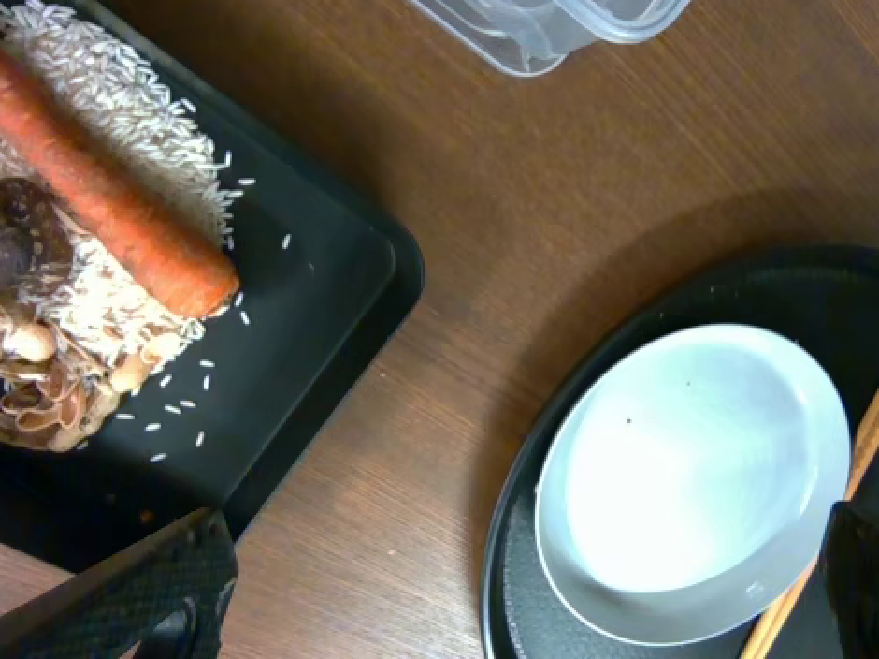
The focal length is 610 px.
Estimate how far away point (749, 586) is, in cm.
36.0
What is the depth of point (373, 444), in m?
0.298
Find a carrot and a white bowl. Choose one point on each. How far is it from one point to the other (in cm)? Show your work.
Carrot: pixel (180, 266), depth ≈ 22.7 cm
White bowl: pixel (691, 489), depth ≈ 34.6 cm
Gap in the image plane ≈ 25.1 cm
Depth gap = 34.6 - 22.7 = 11.9 cm
Total distance = √(gap in the image plane² + depth gap²) = √(25.1² + 11.9²) = 27.8 cm
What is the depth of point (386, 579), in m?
0.316
